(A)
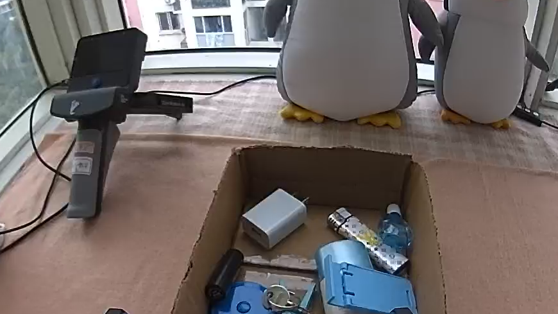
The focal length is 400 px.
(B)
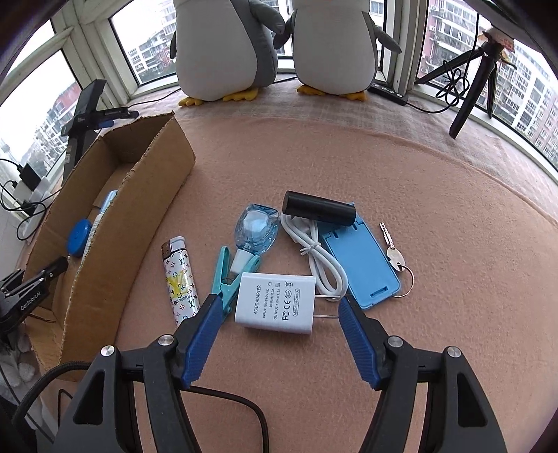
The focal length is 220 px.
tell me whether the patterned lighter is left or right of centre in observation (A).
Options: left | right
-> right
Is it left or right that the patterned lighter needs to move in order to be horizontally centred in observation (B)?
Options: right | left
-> right
